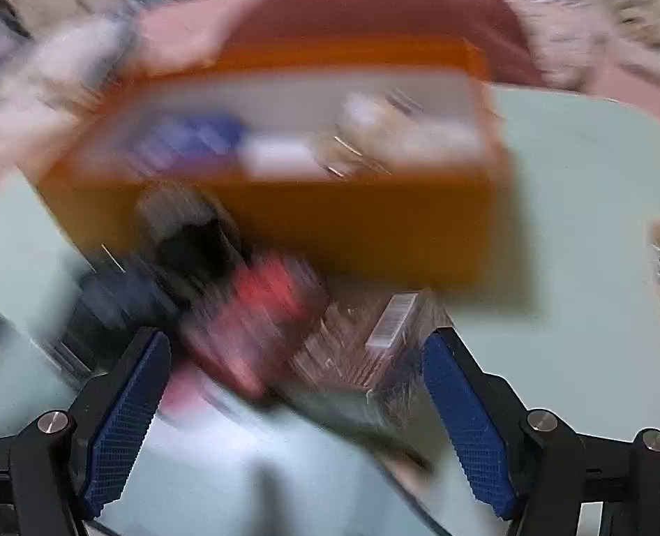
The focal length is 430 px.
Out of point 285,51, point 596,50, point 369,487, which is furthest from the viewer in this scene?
point 596,50

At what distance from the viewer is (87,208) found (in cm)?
19.7

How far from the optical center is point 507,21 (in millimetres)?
316

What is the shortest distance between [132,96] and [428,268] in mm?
239

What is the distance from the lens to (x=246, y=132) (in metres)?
0.283

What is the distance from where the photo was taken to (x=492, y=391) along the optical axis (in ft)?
0.280

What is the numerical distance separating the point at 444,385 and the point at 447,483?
64 millimetres

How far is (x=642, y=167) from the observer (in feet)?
0.710

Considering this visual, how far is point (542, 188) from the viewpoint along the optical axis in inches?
8.62

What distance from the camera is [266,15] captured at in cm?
34.5

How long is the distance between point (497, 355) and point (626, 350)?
0.064 metres

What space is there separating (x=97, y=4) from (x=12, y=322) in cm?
151.5

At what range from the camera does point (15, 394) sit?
178 millimetres

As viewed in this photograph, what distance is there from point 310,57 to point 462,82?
0.311ft

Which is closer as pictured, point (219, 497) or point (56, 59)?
point (219, 497)

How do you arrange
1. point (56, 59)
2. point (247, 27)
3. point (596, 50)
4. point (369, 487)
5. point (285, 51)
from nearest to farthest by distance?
1. point (369, 487)
2. point (285, 51)
3. point (247, 27)
4. point (596, 50)
5. point (56, 59)

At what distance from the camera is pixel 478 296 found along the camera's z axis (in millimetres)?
186

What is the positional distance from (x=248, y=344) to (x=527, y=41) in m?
0.359

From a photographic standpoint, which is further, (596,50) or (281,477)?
(596,50)

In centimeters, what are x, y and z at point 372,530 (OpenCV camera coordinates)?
(1.7, 9.3, 13.1)

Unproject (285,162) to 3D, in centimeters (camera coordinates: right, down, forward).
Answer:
(-2.8, -6.6, 26.5)

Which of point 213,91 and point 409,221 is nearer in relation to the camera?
point 409,221

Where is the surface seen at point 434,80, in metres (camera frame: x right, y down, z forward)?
(0.064, -0.110, 0.233)
